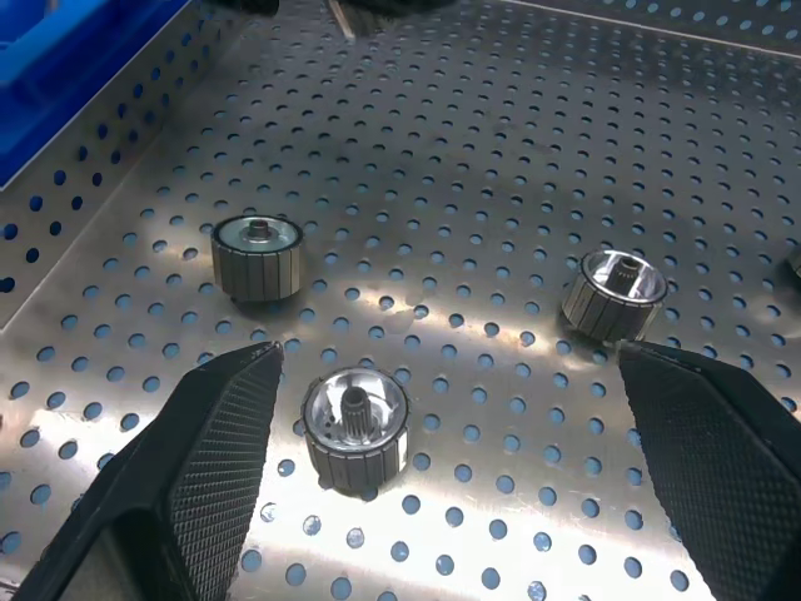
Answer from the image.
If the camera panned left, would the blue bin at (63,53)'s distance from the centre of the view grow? no
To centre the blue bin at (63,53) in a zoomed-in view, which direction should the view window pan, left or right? left
